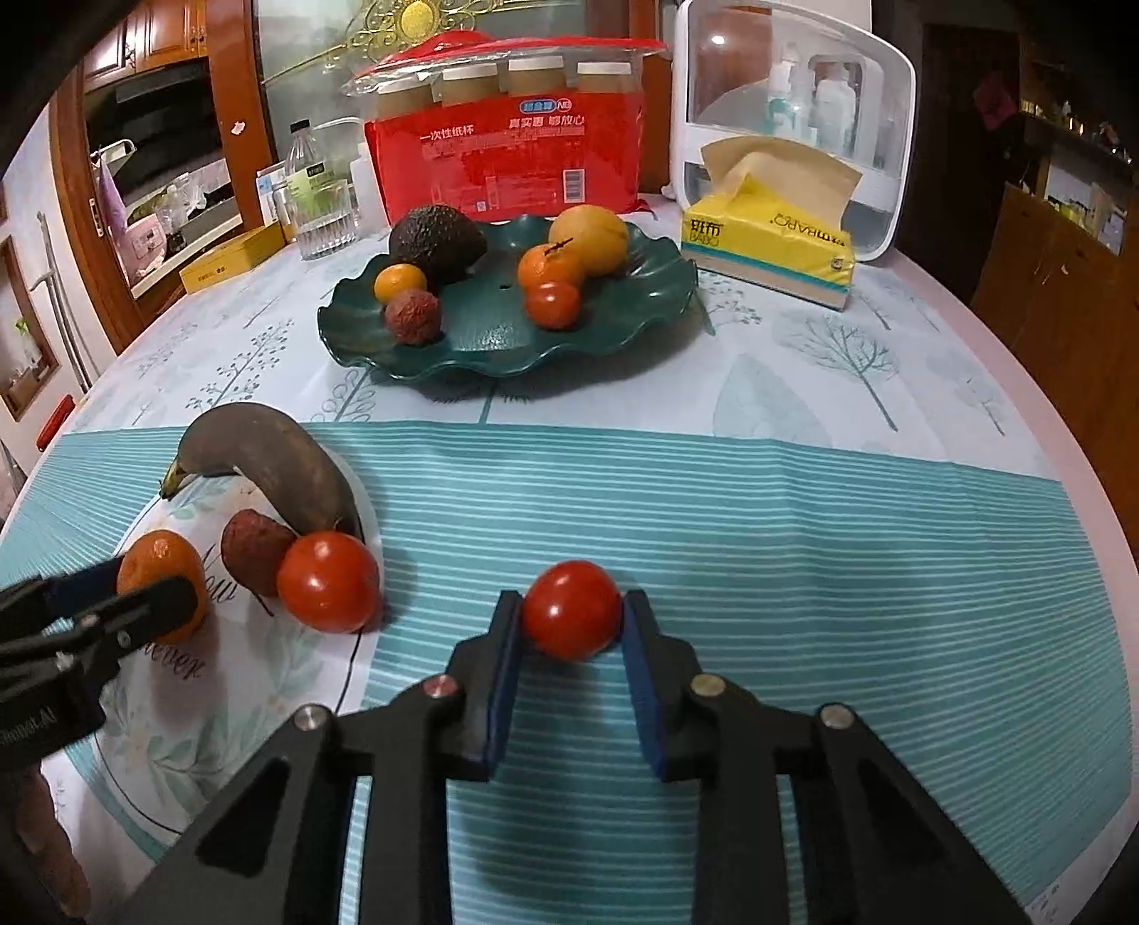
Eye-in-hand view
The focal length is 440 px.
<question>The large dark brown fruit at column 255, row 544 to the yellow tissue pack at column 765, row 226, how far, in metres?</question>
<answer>0.349 m</answer>
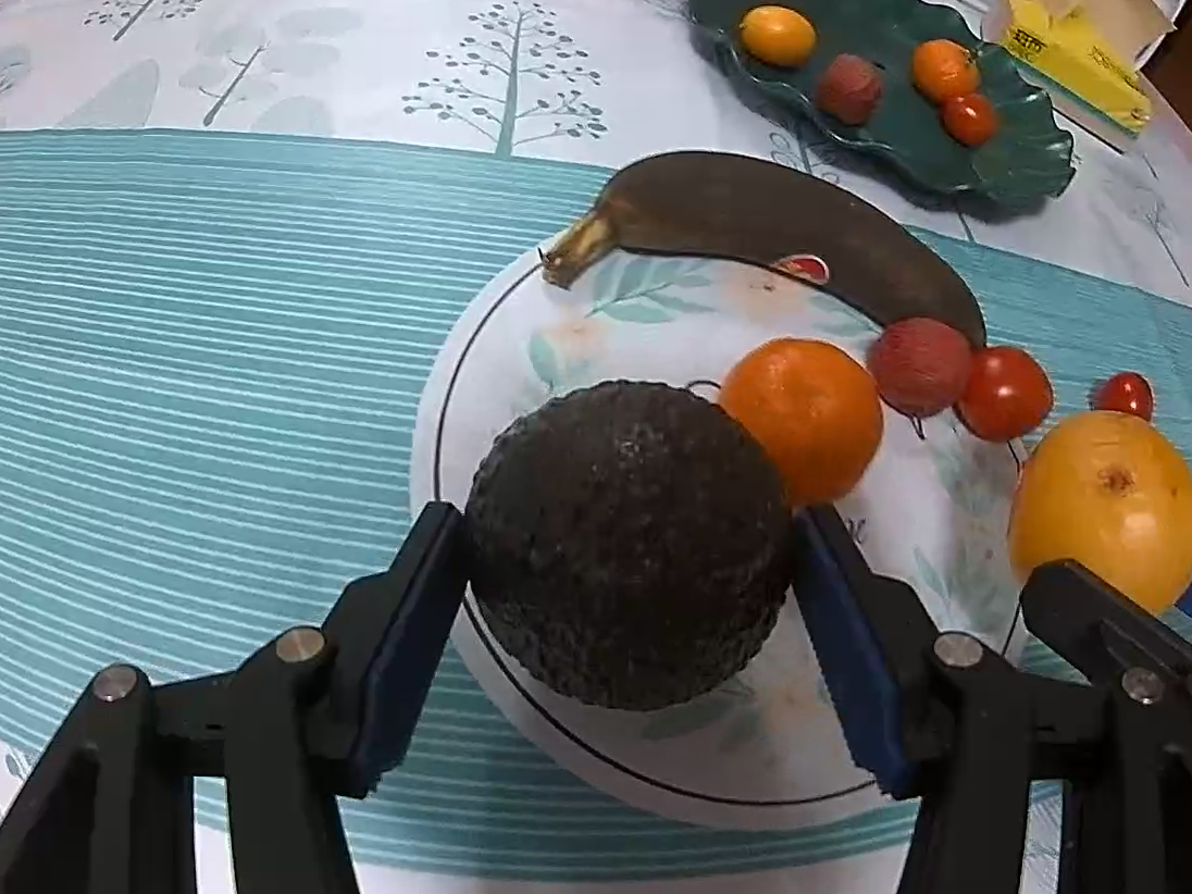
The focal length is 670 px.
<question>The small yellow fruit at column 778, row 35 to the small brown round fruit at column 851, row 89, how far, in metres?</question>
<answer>0.047 m</answer>
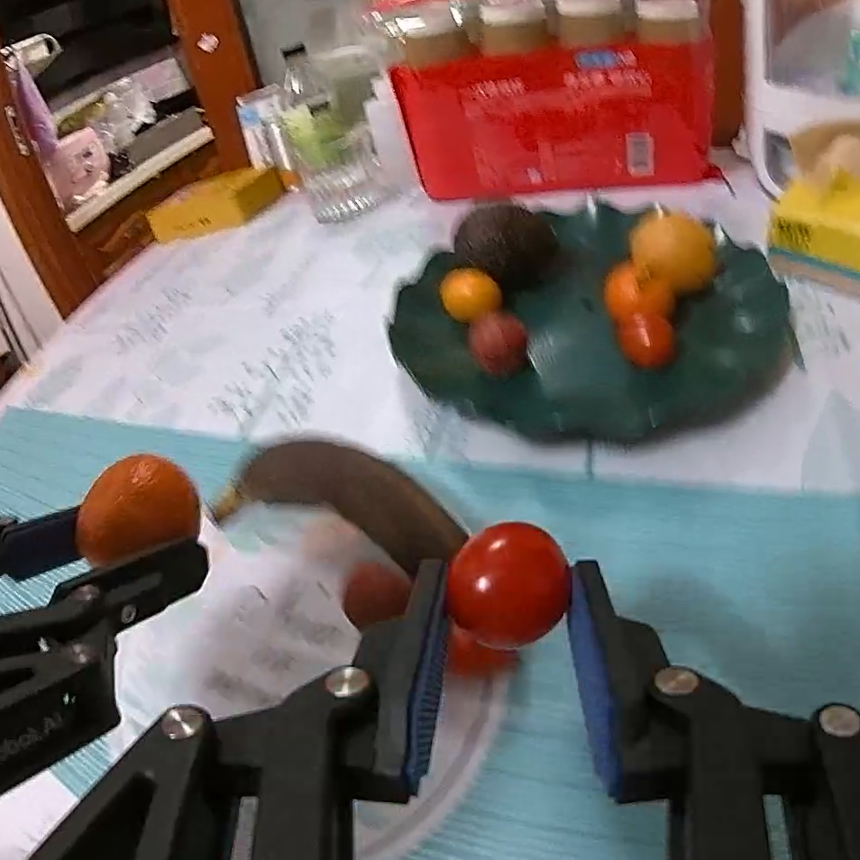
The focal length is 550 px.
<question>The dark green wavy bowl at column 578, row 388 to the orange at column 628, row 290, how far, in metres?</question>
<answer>0.062 m</answer>
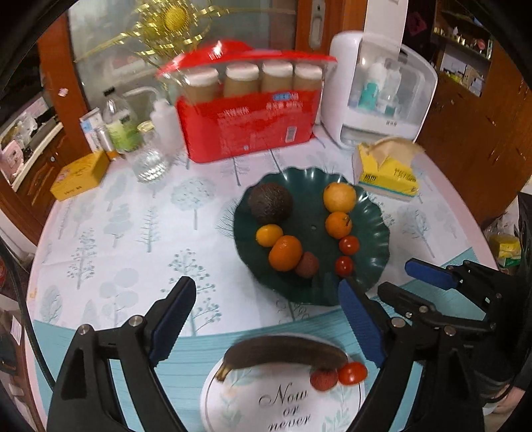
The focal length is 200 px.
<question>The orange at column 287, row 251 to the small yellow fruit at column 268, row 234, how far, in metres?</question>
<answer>0.039 m</answer>
